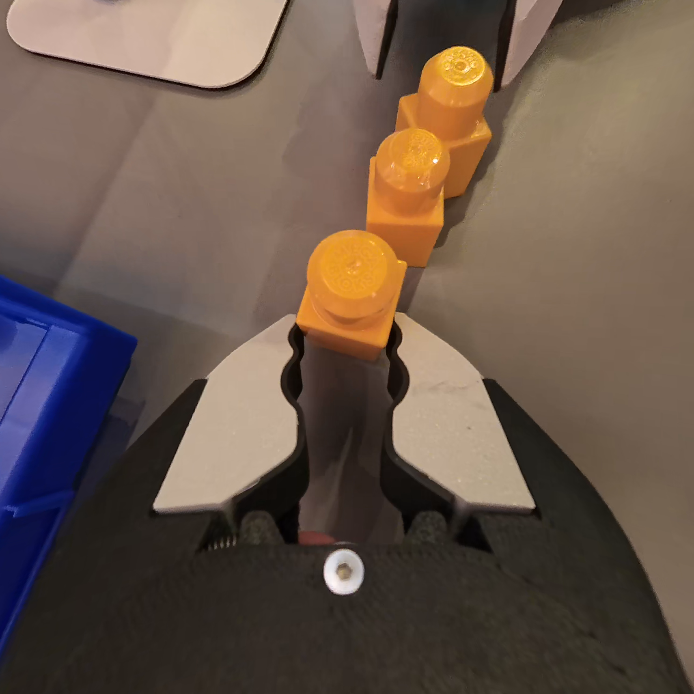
The depth of the spot at (403, 447) is 7.3 cm.
Along the camera's viewing axis, the spot at (371, 19) is 12.9 cm out.
The camera is separated from the spot at (383, 248) by 9.1 cm.
The range from the camera to the spot at (190, 53) is 19.4 cm.
The depth of the spot at (326, 419) is 15.4 cm.
From where the picture was taken, the spot at (31, 254) is about 17.4 cm away.
